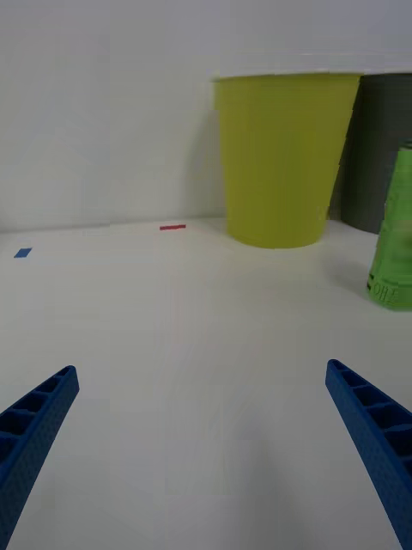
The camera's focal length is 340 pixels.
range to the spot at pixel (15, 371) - 12 in
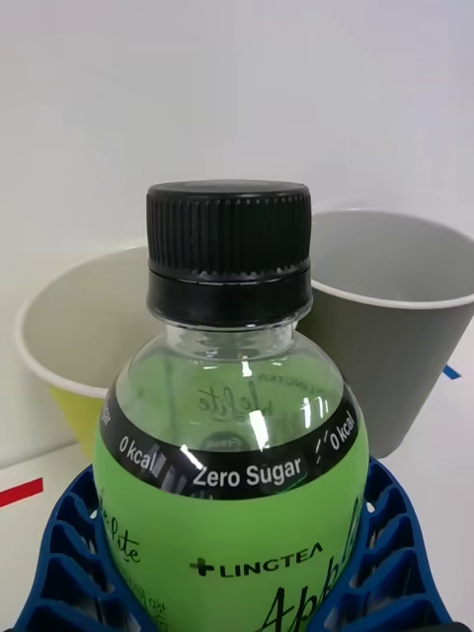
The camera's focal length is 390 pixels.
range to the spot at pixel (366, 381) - 14 in
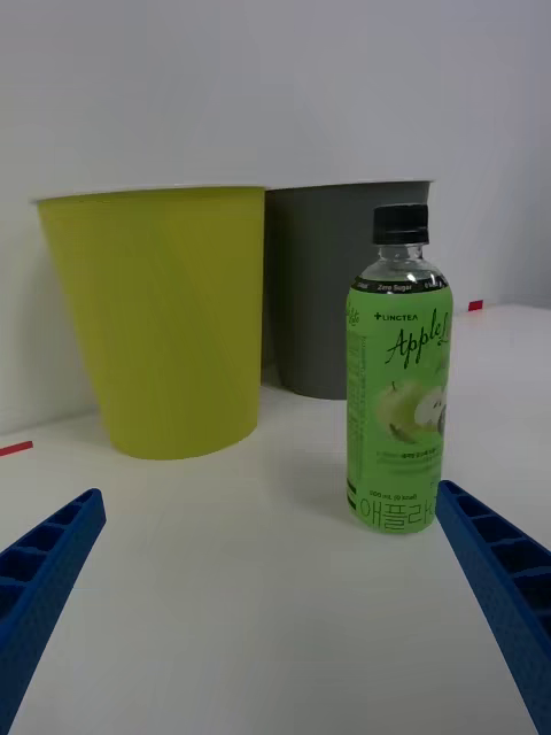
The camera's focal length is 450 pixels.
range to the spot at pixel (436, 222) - 29 in
